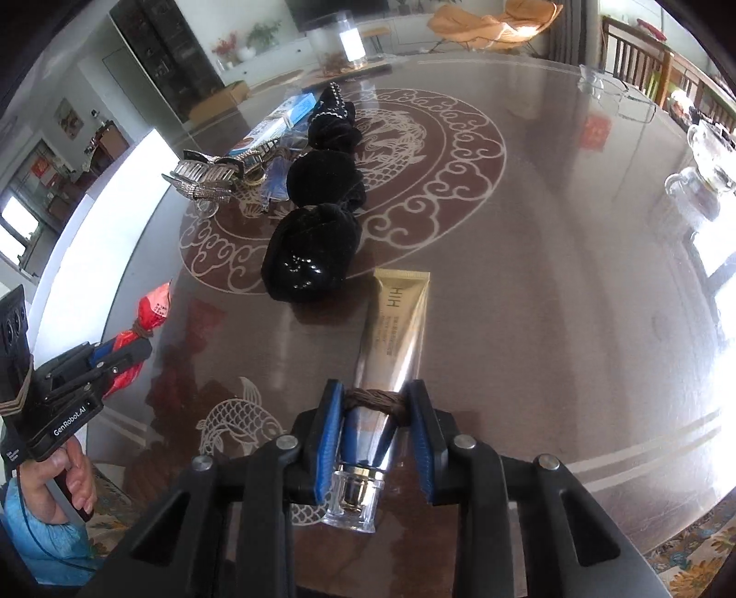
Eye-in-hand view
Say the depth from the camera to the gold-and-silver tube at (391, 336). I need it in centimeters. 13.8 centimeters.
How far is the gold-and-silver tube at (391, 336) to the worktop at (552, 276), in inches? 4.3 inches.
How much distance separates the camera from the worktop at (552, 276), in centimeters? 14.9 centimeters.
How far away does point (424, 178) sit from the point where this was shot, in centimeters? 20.3 centimeters.
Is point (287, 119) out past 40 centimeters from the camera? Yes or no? No.
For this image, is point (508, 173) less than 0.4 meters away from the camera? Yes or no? Yes.
